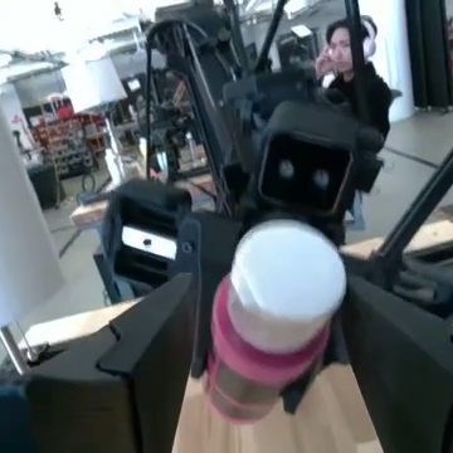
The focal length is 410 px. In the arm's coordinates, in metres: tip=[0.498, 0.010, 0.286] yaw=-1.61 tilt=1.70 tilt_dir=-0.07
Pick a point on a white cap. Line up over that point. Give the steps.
White cap: at (288, 272)
Where the gripper would land: (271, 300)
Gap right in the image ≈ 0.006 m
Gap up in the image ≈ -0.009 m (as if seen from straight overhead; perspective puts the point's pixel above the landing spot)
Image right, in the arm's axes = (cos(yaw), sin(yaw)) = (cos(-1.61), sin(-1.61)) = (-0.039, -0.999)
Image up, in the arm's axes = (-sin(yaw), cos(yaw)) = (0.999, -0.039)
Move = gap right * image right + gap up * image up = 0.006 * (-0.039, -0.999) + (-0.009) * (0.999, -0.039) = (-0.009, -0.006) m
Goal = tip + move = (0.498, 0.010) + (-0.009, -0.006) = (0.489, 0.004) m
Distance to move = sqrt((-0.009)^2 + (-0.006)^2) = 0.011 m
Lined up before moving (within 0.02 m)? 0.011 < 0.02, so yes
